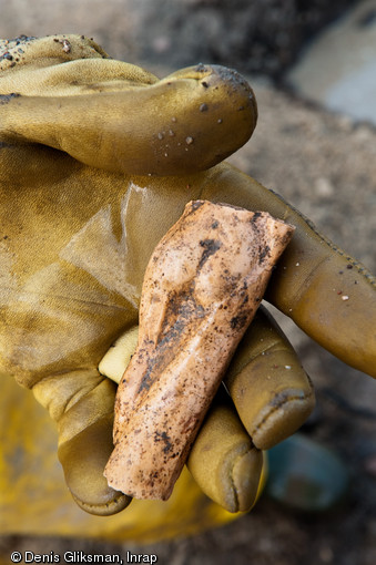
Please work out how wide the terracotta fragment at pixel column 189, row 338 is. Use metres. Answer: About 0.029 m.
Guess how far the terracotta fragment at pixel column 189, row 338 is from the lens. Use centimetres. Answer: About 26.1 cm.
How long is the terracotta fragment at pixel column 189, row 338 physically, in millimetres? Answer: About 90 mm.
